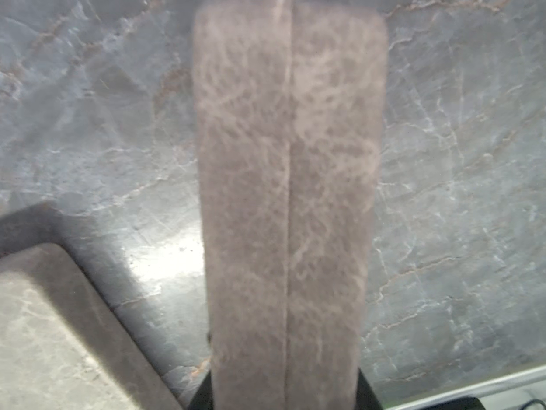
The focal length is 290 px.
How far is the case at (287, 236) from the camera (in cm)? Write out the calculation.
Physical size ≈ 3.2 cm
Edge pixels: (203, 234), (370, 238)
Size in the image = sqrt((370 - 203)^2 + (238 - 234)^2) = 167 px
Depth = focal length * physical size / size in the image = 290 * 3.2 / 167 = 5.6 cm
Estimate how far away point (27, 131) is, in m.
0.138
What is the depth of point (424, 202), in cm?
17.4
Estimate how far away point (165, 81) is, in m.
0.137
